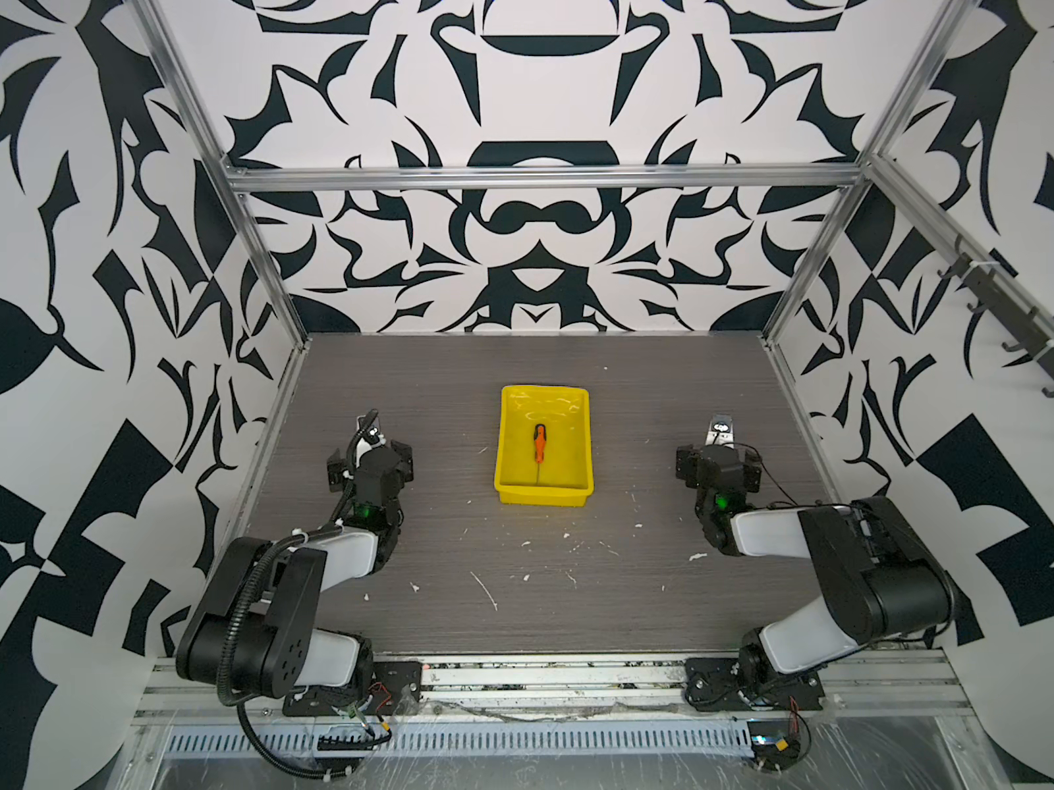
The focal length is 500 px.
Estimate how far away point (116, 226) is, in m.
0.710
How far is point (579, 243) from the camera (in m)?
1.086
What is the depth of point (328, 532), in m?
0.595
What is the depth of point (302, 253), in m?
1.099
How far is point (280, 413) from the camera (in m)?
1.149
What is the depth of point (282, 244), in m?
1.082
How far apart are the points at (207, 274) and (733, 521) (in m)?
0.988
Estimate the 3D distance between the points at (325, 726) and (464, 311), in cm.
86.0
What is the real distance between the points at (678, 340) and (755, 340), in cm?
19.3
